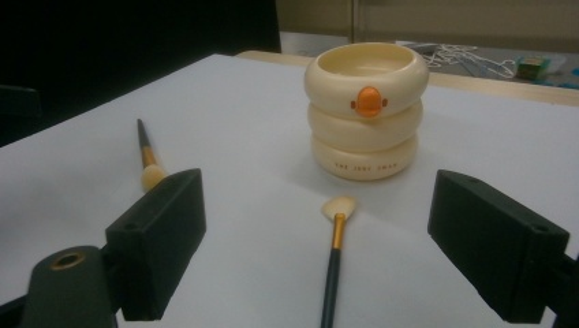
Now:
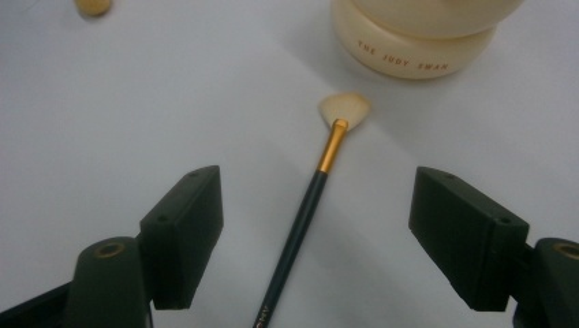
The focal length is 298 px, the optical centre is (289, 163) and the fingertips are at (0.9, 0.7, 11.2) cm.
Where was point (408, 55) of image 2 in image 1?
[369, 163]
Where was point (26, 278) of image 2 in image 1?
out of view
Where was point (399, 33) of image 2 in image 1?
[358, 151]
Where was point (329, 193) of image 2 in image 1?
[346, 262]
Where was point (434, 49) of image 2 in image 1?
[384, 156]
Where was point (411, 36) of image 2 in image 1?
[365, 151]
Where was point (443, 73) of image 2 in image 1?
[396, 169]
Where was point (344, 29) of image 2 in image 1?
[324, 160]
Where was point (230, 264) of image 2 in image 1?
out of view
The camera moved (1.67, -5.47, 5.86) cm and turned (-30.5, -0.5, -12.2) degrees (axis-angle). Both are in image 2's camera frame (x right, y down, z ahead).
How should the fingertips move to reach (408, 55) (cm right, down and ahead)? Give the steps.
Match in image 1: (369, 163)
Lens distortion: small
With the camera's turn undone = (369, 163) rotated by (30.5, 0.5, 12.2) degrees = (400, 10)
Parallax in y = 10 − 55 = -45 px
Pixels from centre = 10 − 163 = -153 px
Depth = (focal length × move down − pixels from centre × move ahead) / parallax = (298 × (-5.47) − (-153) × 5.86) / (-45) = (-1630.06 − (-896.58)) / (-45) = -733.48 / (-45) = 16.3 cm
Right of the camera = (x − centre x) × depth / focal length = (408 − 289) × 16.3 / 298 = 6.5 cm
Down from the camera = (y − centre y) × depth / focal length = (55 − 163) × 16.3 / 298 = -5.9 cm
Offset = (right, down, depth) − fingertips = (6.5, -5.9, 16.3) − (0.9, 0.7, 11.2) = (5.6, -6.6, 5.1) cm
If I closed now, would that point be between the fingertips? no
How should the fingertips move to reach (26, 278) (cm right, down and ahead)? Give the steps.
Match in image 1: out of view, so can't triangulate
Depth by eye ≈ 15.1 cm
Right of the camera = (x − centre x) × depth / focal length = (26 − 289) × 15.1 / 298 = -13.3 cm
Down from the camera = (y − centre y) × depth / focal length = (278 − 163) × 15.1 / 298 = 5.8 cm
Offset = (right, down, depth) − fingertips = (-13.3, 5.8, 15.1) − (0.9, 0.7, 11.2) = (-14.2, 5.1, 3.9) cm
If I closed now, would that point be between the fingertips? no
